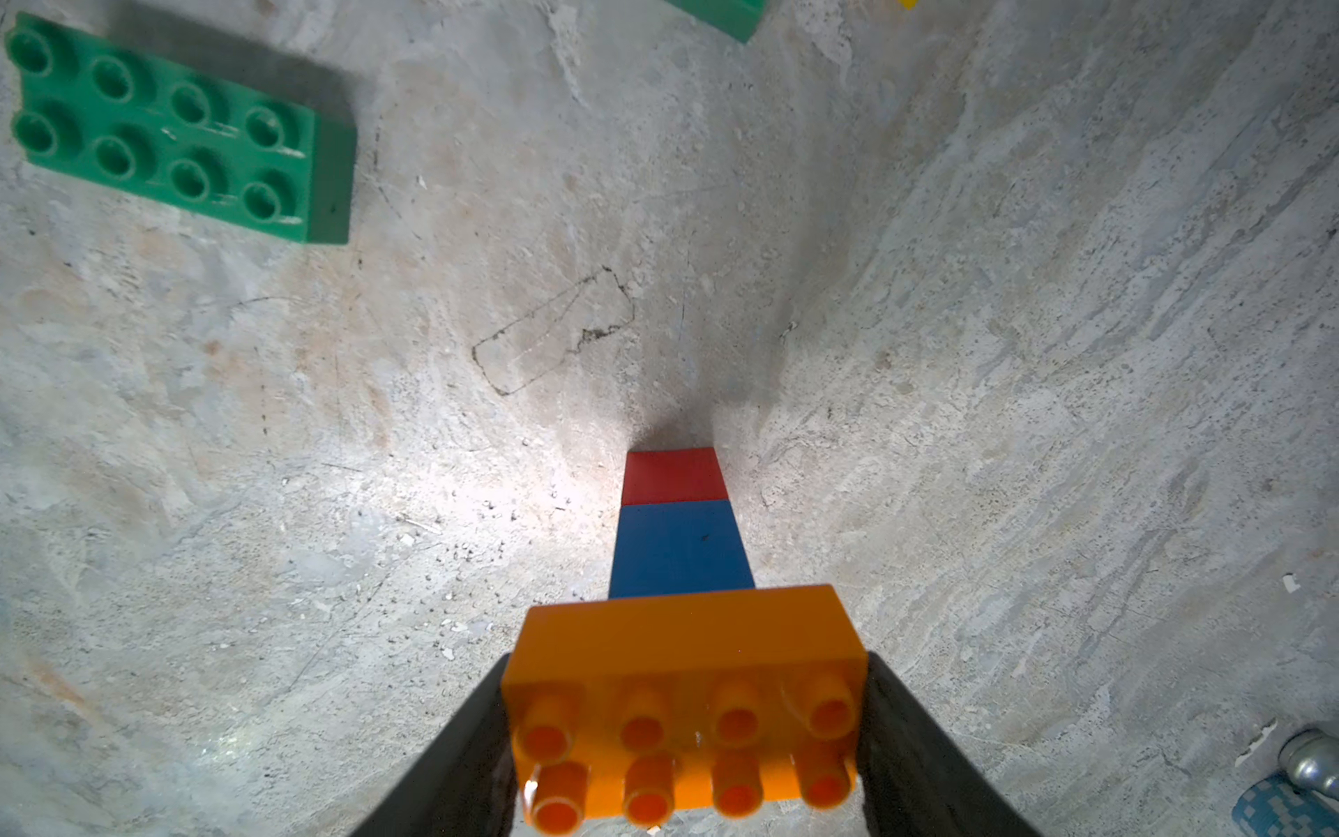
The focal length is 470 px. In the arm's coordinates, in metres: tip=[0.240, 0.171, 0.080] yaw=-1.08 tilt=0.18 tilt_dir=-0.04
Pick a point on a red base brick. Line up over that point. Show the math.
Red base brick: pixel (674, 473)
Where the gripper would land: (684, 681)
Error right in the image ~ 0.003 m
Error up in the image ~ 0.013 m
Image right, in the arm's axes = (cos(yaw), sin(yaw)) = (cos(-1.08), sin(-1.08)) = (0.471, -0.882)
Image up, in the arm's axes = (-sin(yaw), cos(yaw)) = (0.882, 0.471)
Move = error right * image right + error up * image up = 0.003 * (0.471, -0.882) + 0.013 * (0.882, 0.471) = (0.013, 0.003) m
Goal = tip + move = (0.240, 0.171) + (0.013, 0.003) = (0.253, 0.174) m
Length of the move = sqrt(0.013**2 + 0.003**2) = 0.013 m
Already lined up (within 0.02 m)? 0.013 < 0.02, so yes
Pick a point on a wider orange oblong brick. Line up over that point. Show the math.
Wider orange oblong brick: pixel (688, 637)
Where the gripper would land: (684, 681)
Error right in the image ~ 0.000 m
Error up in the image ~ 0.015 m
Image right, in the arm's axes = (cos(yaw), sin(yaw)) = (cos(-1.08), sin(-1.08)) = (0.471, -0.882)
Image up, in the arm's axes = (-sin(yaw), cos(yaw)) = (0.882, 0.471)
Move = error right * image right + error up * image up = 0.000 * (0.471, -0.882) + 0.015 * (0.882, 0.471) = (0.013, 0.007) m
Goal = tip + move = (0.240, 0.171) + (0.013, 0.007) = (0.253, 0.178) m
Length of the move = sqrt(0.013**2 + 0.007**2) = 0.015 m
Already lined up (within 0.02 m)? 0.015 < 0.02, so yes
